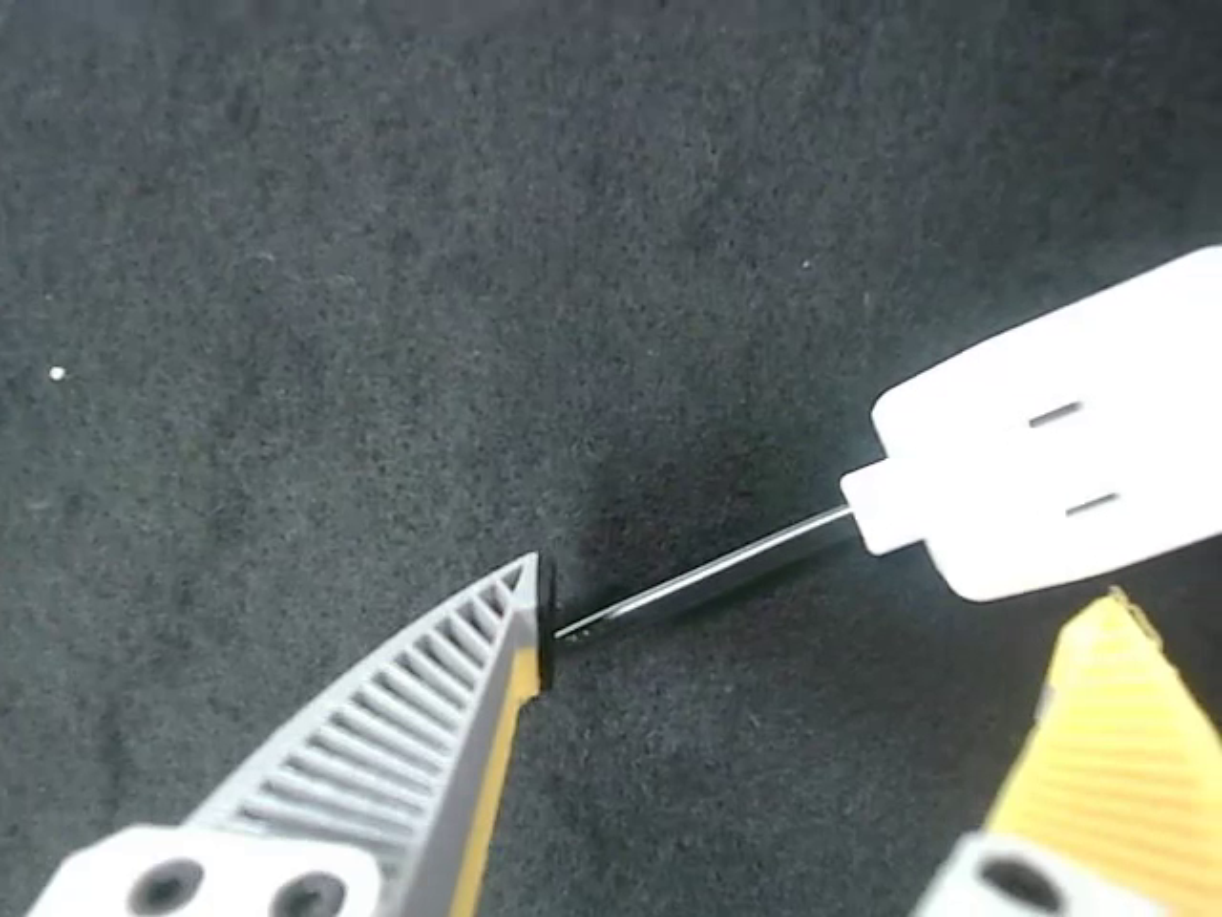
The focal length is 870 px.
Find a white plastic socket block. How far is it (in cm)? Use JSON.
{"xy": [1054, 453], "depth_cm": 10.3}
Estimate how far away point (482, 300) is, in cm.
12.8
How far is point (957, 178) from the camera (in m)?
0.117
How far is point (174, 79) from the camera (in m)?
0.129
